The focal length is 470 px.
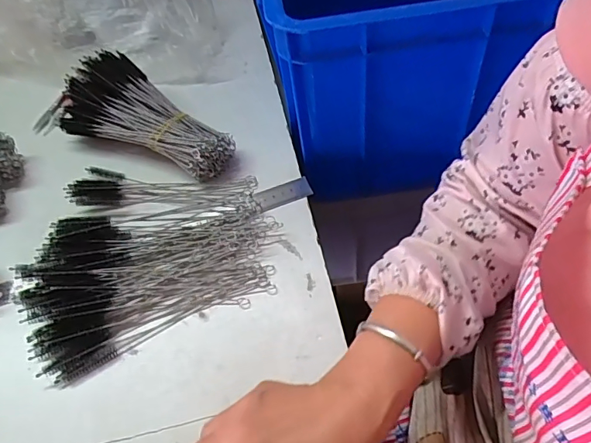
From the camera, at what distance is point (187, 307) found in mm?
434

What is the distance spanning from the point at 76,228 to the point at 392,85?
341 millimetres

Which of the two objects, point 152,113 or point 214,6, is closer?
point 152,113

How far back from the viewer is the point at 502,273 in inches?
13.26

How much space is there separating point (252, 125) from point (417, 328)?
1.089 feet

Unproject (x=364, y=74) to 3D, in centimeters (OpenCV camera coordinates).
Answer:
(6.5, -13.7, 44.2)

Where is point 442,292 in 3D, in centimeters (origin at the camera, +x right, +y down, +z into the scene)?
(9.6, 4.6, 30.8)

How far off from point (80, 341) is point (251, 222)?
18.5 cm

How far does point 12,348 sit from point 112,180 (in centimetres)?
19.0

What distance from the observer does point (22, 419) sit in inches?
15.44

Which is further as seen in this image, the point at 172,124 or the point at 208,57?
the point at 208,57

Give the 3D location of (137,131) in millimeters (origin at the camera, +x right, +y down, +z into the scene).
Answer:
(-173, -99, 525)

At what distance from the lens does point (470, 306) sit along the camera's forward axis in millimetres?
315

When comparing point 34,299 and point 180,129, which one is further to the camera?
point 180,129

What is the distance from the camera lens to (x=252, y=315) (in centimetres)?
42.7

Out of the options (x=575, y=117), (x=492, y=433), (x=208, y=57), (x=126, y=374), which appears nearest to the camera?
(x=575, y=117)

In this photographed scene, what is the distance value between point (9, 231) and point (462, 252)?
45.8 cm

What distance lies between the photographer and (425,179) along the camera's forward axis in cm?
56.1

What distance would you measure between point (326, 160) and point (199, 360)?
25.3 centimetres

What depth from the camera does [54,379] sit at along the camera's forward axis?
40.5cm

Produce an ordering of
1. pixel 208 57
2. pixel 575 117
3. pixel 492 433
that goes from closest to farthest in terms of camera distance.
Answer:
pixel 575 117 → pixel 492 433 → pixel 208 57

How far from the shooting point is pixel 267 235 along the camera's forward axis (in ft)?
1.54

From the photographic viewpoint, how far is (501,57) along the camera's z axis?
0.44 m
